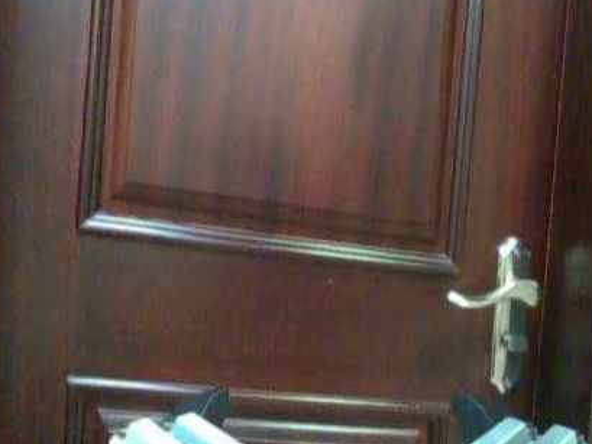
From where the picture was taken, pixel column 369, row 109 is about 22 in away.
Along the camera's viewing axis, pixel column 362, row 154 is 22 in out.
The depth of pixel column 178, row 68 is 21 in.
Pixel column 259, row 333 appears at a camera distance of 21 in.
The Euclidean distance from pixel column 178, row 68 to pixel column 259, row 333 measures 9 in.
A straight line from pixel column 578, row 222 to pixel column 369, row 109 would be 10 in long.
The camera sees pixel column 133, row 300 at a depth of 20 in.
